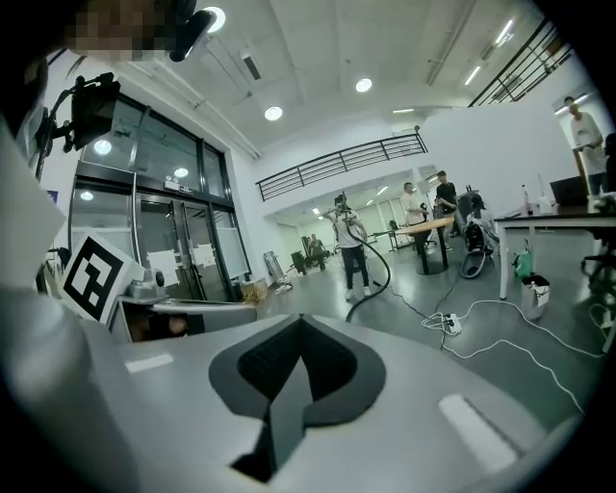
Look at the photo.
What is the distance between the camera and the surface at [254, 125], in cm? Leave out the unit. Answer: 391.0
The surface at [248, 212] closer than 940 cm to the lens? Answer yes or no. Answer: yes
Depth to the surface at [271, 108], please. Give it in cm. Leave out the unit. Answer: 326.0
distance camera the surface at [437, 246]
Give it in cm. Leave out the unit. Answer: 295.7
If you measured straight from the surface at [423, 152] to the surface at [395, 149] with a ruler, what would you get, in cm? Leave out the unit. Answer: 110.0
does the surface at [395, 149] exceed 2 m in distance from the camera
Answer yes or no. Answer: yes
